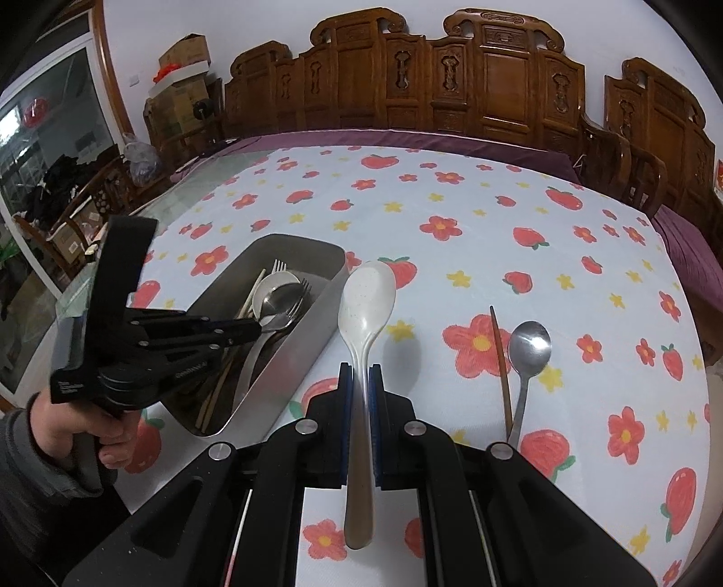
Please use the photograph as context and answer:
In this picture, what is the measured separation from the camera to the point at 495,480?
54 mm

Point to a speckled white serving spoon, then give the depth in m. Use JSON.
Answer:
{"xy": [366, 307], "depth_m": 0.138}

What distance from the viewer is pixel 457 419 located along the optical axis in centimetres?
19.3

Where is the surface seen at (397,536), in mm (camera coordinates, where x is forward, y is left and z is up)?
(141, -26, -160)

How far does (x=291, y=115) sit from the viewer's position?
4.231 feet

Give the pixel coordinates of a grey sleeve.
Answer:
(27, 474)

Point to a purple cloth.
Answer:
(687, 253)

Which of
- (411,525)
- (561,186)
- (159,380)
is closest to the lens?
(159,380)

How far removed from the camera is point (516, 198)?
388mm

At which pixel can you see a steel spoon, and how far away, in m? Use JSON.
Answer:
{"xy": [529, 348], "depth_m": 0.203}

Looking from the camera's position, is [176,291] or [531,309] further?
[176,291]

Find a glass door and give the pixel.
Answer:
(50, 136)

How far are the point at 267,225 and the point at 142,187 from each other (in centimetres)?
163.8

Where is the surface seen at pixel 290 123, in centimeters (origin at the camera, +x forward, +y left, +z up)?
(132.1, 39.6, 104.2)

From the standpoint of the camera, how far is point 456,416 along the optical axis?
195 millimetres

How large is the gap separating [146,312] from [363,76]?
4.544 ft

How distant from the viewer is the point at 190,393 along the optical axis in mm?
221

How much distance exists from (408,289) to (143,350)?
24.4 cm

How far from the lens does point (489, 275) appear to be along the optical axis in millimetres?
285

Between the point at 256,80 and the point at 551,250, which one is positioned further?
the point at 256,80

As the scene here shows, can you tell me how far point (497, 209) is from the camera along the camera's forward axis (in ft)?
1.209

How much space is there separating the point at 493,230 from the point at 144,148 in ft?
6.846

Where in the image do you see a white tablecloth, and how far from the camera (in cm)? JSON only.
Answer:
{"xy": [497, 253], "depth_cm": 30.6}
